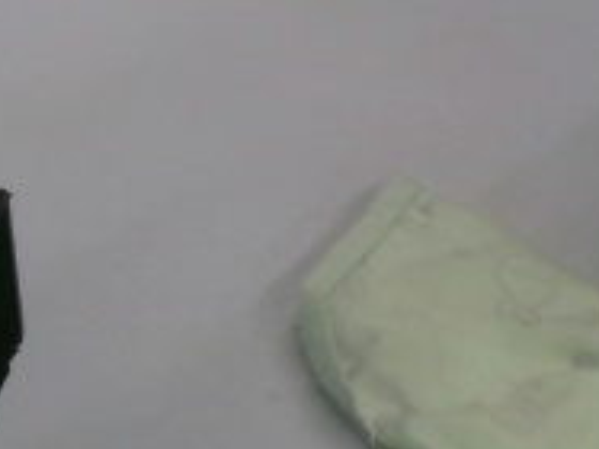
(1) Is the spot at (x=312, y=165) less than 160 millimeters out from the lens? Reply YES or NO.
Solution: NO
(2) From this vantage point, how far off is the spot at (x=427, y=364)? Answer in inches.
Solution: 9.6 inches from the camera.
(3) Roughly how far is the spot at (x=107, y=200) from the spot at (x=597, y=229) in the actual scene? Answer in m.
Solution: ~0.204 meters
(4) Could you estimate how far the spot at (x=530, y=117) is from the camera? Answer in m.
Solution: Looks like 0.347 meters.
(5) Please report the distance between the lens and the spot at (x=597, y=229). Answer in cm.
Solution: Roughly 30.0 centimeters.
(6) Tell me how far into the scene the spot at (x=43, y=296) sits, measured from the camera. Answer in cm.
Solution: Close to 24.5 centimeters.
